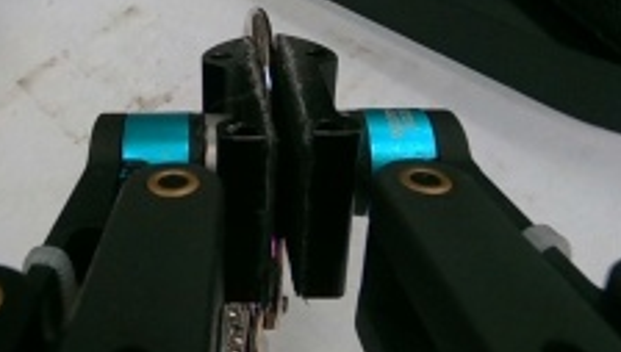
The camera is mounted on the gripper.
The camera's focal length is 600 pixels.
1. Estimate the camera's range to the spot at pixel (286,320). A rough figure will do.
It's about 8 in away.
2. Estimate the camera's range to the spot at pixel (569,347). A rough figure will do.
It's about 2 in away.
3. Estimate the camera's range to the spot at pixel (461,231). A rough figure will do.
It's about 3 in away.
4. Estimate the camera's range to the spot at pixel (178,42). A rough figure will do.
It's about 11 in away.
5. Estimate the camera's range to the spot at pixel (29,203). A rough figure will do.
It's about 9 in away.
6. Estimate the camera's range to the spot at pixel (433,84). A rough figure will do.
It's about 10 in away.
